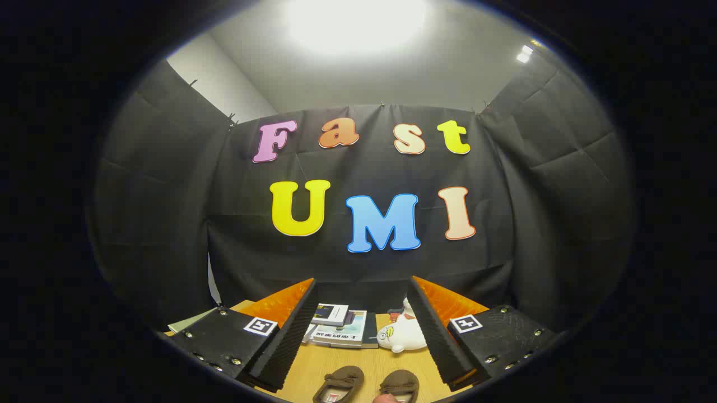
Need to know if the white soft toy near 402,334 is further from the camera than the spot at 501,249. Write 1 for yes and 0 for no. 0
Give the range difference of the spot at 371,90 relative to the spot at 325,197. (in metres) by 1.095m
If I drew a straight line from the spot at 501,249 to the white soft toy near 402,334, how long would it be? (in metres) It comes to 0.712m.
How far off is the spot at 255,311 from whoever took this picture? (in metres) Looks like 0.082m.
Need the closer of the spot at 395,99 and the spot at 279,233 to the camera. The spot at 279,233 is in front.
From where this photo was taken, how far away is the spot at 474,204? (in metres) Depth: 0.841m.
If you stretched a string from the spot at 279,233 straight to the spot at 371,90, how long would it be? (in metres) My estimate is 2.334m.
